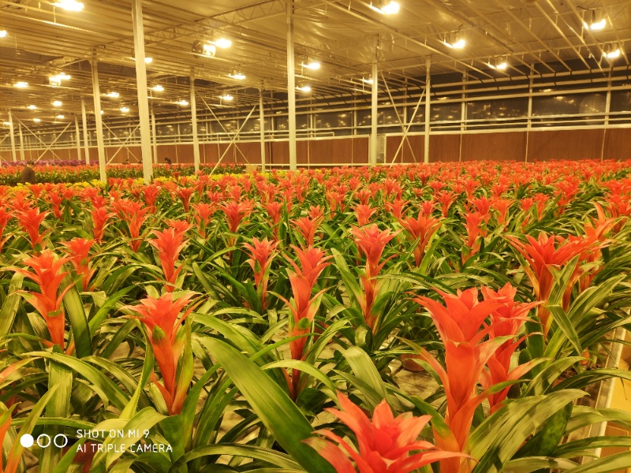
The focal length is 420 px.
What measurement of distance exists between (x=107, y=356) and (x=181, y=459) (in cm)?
70

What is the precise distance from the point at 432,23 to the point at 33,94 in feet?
69.5

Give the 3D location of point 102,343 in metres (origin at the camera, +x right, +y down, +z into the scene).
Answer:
(-0.88, 0.44, 1.71)

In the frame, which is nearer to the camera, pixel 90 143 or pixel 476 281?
pixel 476 281

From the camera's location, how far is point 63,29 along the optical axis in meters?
12.3

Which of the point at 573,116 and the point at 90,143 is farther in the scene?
the point at 90,143

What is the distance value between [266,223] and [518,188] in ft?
10.6

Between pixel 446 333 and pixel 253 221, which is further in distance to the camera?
pixel 253 221

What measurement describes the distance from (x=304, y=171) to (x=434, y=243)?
6.52m

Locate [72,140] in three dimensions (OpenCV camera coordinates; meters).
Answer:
(-21.57, -8.50, 36.81)

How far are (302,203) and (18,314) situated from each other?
8.69 feet

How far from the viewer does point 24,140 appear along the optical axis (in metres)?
42.9

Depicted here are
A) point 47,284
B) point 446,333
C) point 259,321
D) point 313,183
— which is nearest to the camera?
point 446,333

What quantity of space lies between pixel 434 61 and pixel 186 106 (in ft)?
59.6

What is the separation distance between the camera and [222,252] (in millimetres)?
2129

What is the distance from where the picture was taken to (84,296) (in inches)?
77.3

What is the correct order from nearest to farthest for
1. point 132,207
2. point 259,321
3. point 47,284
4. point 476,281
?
point 47,284 → point 259,321 → point 476,281 → point 132,207

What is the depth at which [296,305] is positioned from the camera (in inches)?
49.7

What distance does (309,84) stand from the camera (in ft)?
70.2

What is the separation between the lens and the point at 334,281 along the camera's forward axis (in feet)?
8.05

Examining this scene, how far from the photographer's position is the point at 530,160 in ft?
60.2

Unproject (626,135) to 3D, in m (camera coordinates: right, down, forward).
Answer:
(12.20, -3.94, 16.28)

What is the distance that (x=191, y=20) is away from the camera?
39.6 feet
